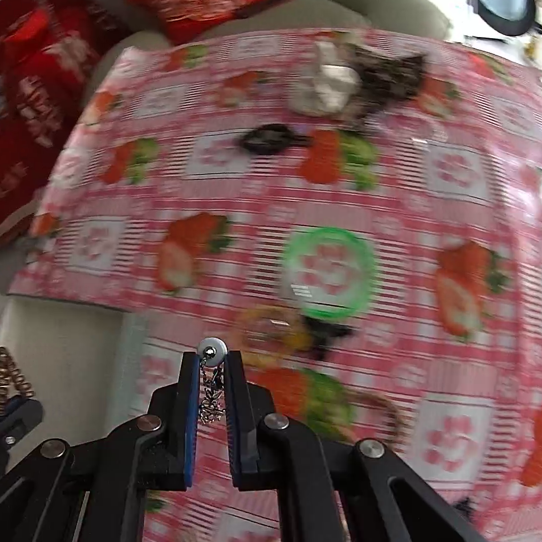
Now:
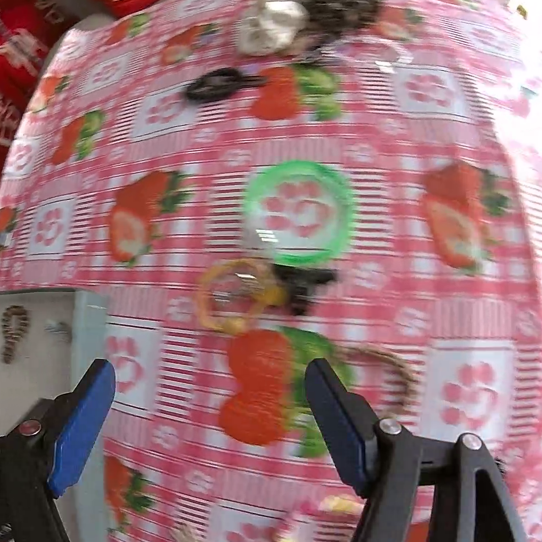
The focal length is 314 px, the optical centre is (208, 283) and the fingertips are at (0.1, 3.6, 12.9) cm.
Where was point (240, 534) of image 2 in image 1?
[240, 540]
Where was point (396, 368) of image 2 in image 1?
[391, 413]
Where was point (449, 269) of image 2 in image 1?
[447, 335]
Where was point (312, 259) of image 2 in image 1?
[336, 315]
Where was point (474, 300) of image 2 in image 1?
[464, 363]
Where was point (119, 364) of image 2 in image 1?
[154, 380]
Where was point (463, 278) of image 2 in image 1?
[458, 344]
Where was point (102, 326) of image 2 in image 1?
[140, 345]
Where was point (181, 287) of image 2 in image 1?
[219, 322]
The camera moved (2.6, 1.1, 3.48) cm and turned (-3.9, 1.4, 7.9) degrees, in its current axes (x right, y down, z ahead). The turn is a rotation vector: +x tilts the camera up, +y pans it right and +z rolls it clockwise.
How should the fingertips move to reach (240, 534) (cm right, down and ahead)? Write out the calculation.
Match in image 1: (240, 540)
Lens distortion: too large to triangulate
Estimated depth ≈ 16.9 cm
Right of the camera ≈ 2.2 cm
Down from the camera ≈ 17.9 cm
Offset = (right, down, depth) - fingertips = (2.2, 17.9, 16.9) - (0.1, 3.6, 12.9) = (2.1, 14.3, 4.0) cm
Is that point where the fingertips would close? no
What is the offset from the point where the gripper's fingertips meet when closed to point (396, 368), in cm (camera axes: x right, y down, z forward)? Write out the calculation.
Match in image 1: (391, 413)
Lens distortion: too large to triangulate
Estimated depth ≈ 16.1 cm
Right of the camera ≈ 11.4 cm
Down from the camera ≈ 5.2 cm
Offset = (right, down, depth) - fingertips = (11.4, 5.2, 16.1) - (0.1, 3.6, 12.9) = (11.3, 1.6, 3.2) cm
Is that point where the fingertips would close? no
